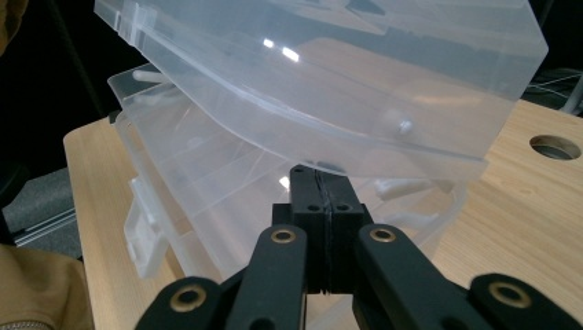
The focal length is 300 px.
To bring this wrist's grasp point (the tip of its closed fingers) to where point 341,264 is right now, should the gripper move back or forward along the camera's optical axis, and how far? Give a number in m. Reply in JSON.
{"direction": "back", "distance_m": 0.032}

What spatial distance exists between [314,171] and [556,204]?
322 millimetres

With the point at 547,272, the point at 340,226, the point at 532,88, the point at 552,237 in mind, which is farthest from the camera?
the point at 532,88

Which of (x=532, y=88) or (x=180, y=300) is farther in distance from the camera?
(x=532, y=88)

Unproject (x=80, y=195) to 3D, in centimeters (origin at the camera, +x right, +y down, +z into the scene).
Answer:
(-28.5, 4.2, 40.2)

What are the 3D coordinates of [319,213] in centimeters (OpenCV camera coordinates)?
(0.8, 1.3, 7.9)

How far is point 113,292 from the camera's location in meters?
0.29

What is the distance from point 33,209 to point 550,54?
108.42 inches

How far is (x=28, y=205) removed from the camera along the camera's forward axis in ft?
4.44

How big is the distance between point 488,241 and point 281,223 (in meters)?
0.28

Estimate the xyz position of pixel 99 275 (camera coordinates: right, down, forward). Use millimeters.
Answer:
(-196, 114, 305)

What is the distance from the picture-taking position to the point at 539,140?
38.0 cm

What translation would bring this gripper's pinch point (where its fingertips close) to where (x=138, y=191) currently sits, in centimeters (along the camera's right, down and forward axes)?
(-13.2, 1.5, 12.8)

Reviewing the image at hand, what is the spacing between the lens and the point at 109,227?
13.87 inches

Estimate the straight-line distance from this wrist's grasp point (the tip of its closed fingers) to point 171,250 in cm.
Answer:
25.9

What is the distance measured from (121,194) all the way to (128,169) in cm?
5.2

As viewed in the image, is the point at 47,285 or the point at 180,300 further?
the point at 47,285

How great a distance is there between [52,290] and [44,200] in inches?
56.02

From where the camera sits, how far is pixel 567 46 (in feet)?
5.30

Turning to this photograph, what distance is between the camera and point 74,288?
0.31 metres

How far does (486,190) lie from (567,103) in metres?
1.52

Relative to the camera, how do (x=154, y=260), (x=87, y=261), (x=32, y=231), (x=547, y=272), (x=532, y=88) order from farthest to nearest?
(x=532, y=88)
(x=32, y=231)
(x=87, y=261)
(x=547, y=272)
(x=154, y=260)

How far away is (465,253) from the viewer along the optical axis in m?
0.27

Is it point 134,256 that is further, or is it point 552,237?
point 552,237

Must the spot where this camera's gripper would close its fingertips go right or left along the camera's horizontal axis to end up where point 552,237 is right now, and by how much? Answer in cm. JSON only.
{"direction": "right", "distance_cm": 23.3}

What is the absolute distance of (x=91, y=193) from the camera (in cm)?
40.3

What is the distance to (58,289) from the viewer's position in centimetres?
29.2
